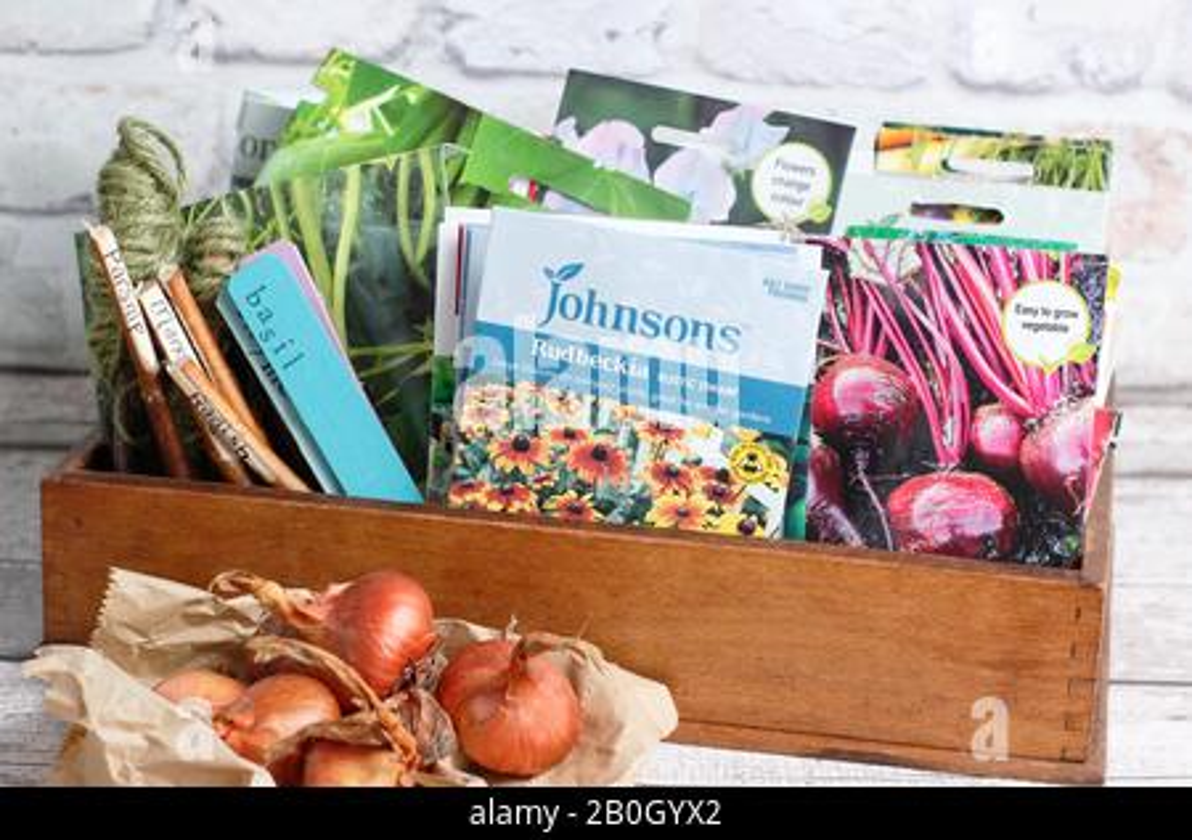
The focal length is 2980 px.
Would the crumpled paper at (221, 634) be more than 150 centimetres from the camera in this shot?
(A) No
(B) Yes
(A) No
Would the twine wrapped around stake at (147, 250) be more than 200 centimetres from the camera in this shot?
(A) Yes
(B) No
(B) No
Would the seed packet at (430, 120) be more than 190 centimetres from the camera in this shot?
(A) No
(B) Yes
(A) No
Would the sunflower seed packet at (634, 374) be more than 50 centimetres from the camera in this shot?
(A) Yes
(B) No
(A) Yes
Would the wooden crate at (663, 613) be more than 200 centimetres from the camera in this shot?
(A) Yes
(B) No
(B) No
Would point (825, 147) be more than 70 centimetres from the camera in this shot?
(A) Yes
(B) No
(A) Yes
